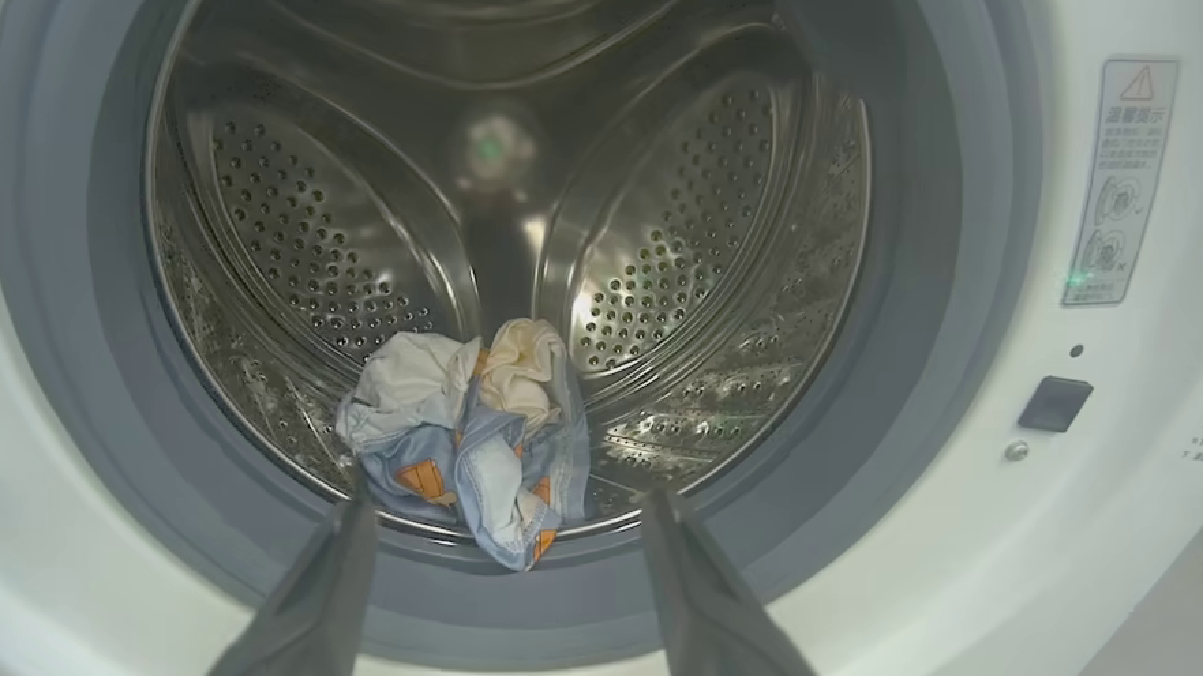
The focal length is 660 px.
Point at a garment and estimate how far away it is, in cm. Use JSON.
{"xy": [469, 446], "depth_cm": 36.7}
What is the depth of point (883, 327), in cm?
24.9
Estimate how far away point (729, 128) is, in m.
0.48
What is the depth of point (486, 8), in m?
0.43
